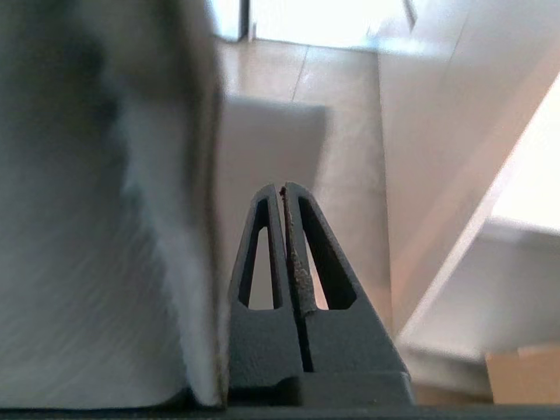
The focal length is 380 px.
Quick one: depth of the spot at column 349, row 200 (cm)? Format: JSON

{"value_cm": 97.2}

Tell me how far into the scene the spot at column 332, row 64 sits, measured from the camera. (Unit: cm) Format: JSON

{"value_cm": 139.2}

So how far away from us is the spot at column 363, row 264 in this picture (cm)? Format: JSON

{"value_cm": 86.2}

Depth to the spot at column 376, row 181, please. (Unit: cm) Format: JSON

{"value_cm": 102.0}

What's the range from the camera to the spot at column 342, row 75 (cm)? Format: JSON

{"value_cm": 134.5}

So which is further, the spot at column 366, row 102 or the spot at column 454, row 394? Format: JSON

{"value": "spot at column 366, row 102"}

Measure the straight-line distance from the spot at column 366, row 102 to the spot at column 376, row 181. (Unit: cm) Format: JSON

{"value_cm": 36.2}

